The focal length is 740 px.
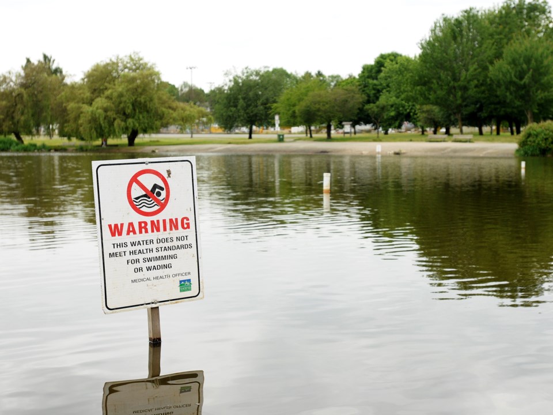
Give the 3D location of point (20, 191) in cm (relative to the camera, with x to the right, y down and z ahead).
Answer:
(-988, -61, 2864)

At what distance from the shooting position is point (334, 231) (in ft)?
52.9

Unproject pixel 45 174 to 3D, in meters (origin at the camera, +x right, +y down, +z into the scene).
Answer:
(-12.56, -1.80, 40.28)

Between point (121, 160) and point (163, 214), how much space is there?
632 millimetres

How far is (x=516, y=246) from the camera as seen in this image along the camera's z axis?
45.5 feet

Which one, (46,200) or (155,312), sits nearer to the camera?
(155,312)

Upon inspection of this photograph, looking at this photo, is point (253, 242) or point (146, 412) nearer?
point (146, 412)

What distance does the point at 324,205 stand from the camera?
2220 cm

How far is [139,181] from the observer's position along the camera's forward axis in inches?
270

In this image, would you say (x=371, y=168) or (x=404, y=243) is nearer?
(x=404, y=243)

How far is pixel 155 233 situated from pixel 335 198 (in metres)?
18.0

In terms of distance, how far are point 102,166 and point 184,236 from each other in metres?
1.04

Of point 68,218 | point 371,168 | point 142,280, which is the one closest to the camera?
point 142,280

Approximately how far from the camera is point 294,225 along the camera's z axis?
17.5m

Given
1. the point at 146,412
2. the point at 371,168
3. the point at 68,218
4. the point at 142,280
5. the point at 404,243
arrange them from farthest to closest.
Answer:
the point at 371,168
the point at 68,218
the point at 404,243
the point at 142,280
the point at 146,412

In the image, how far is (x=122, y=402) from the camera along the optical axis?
5.81 meters

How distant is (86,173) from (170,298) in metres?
35.7

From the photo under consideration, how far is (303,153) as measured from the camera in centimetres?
7356

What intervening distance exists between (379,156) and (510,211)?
43.0m

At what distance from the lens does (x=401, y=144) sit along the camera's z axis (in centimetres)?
7475

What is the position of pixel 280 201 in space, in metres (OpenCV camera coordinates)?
(0.12, -0.20, 23.92)

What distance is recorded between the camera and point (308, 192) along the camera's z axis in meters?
27.3

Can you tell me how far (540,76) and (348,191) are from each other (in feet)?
196
